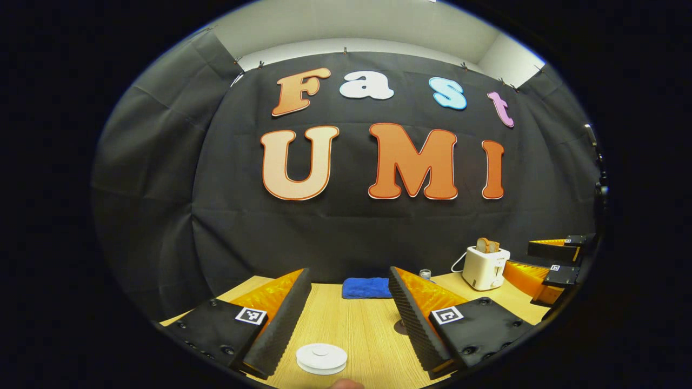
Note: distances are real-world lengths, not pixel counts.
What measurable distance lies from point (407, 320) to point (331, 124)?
704 mm

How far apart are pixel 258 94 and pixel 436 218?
3.436 feet

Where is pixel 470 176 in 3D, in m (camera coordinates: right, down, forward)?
(0.509, -0.100, 0.576)

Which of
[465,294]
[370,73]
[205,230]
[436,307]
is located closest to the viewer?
[436,307]

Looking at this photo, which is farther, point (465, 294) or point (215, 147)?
point (215, 147)

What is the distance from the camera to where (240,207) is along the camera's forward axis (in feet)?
2.016

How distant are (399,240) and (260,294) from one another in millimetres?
591

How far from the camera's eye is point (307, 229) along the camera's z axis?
0.630 m

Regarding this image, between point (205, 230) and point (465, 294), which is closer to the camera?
point (465, 294)

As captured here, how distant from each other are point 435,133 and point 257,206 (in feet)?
2.583

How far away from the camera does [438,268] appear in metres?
0.609

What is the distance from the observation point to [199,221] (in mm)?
530

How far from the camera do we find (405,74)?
0.643 metres

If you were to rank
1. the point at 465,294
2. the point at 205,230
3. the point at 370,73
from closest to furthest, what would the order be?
1. the point at 465,294
2. the point at 205,230
3. the point at 370,73

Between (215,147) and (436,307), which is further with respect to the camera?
(215,147)

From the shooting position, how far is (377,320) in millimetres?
365

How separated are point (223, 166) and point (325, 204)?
49.7 centimetres

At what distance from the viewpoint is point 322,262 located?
2.076 ft

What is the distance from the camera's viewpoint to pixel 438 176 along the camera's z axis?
58.4cm

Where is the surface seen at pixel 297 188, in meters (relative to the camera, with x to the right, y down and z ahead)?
(-0.183, -0.038, 0.630)

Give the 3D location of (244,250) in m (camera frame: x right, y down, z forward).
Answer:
(-0.430, 0.253, 0.611)

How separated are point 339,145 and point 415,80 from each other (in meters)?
0.584

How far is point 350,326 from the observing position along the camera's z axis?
1.130 feet
